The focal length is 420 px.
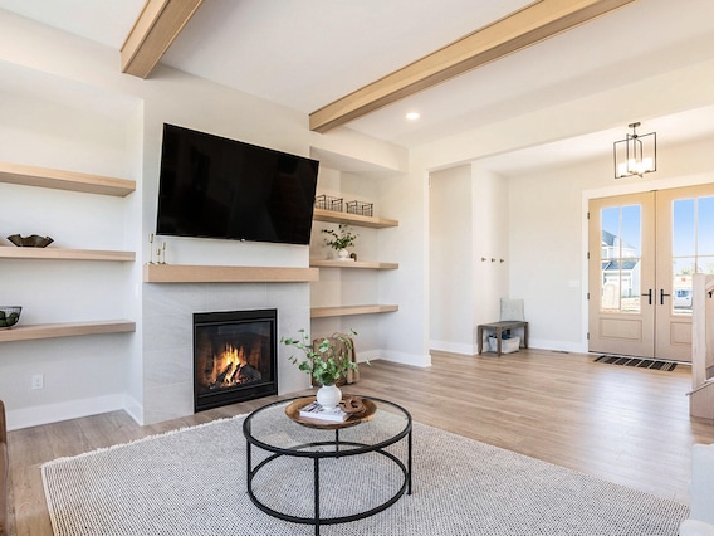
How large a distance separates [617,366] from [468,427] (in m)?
3.43

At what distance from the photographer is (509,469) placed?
257 cm

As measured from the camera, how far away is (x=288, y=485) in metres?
2.44

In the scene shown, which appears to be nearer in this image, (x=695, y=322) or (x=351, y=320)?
(x=695, y=322)

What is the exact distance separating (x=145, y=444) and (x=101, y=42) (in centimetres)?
298

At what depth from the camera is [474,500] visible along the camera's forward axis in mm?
2237

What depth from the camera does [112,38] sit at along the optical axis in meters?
3.21

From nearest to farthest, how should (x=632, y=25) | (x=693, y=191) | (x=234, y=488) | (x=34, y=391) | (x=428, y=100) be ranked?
(x=234, y=488), (x=632, y=25), (x=34, y=391), (x=428, y=100), (x=693, y=191)

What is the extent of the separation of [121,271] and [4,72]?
5.52 ft

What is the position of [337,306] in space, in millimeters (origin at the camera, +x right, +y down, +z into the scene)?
(-253, 512, 5675)

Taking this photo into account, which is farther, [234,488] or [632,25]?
[632,25]

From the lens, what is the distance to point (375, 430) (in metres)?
3.07

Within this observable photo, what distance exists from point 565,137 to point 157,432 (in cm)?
459

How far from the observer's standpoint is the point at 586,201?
6.59m

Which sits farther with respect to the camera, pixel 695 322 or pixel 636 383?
pixel 636 383

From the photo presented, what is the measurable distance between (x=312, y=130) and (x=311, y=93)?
561 mm

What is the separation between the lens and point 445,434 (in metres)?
3.17

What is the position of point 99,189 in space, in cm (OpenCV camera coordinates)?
(-215, -66, 365)

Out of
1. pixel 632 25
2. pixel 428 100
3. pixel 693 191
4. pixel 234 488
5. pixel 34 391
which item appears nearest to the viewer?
pixel 234 488

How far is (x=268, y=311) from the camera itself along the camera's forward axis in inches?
169

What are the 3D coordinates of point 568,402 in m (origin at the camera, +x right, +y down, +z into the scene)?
(2.03, 1.28, 3.98)

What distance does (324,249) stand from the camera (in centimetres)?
561

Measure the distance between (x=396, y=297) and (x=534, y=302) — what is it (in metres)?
2.79
